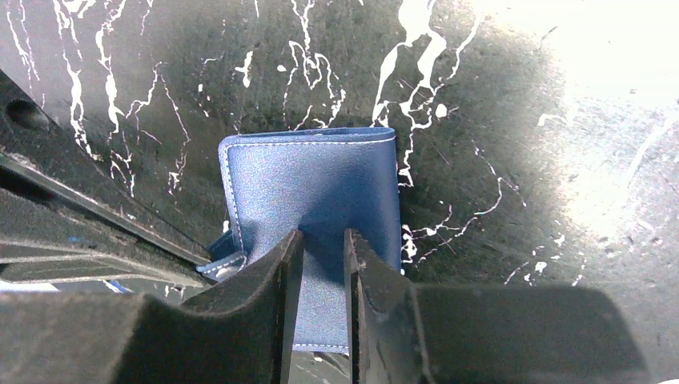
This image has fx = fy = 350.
which one closer to camera, the spot at pixel (x=552, y=198) or the spot at pixel (x=111, y=343)? Answer: The spot at pixel (x=111, y=343).
Taking 0.2 metres as the threshold, is the spot at pixel (x=365, y=298) beyond it from the camera? Reply YES or NO. Answer: NO.
please estimate depth for the spot at pixel (x=74, y=243)
Roughly is fine. Answer: 0.11 metres.
What is the distance between the camera and the spot at pixel (x=356, y=144)? Roughly is fine. Answer: 0.13 metres.
What distance separates the spot at pixel (x=349, y=35) from the camera? Roughly is fine. Answer: 0.14 metres.
Along the viewing direction, how far away is the spot at pixel (x=339, y=257)? Roughly is fine. Answer: 0.15 metres.
So how far is the spot at pixel (x=339, y=257) from the spot at pixel (x=74, y=243)? Roughly is fine. Answer: 0.10 metres.
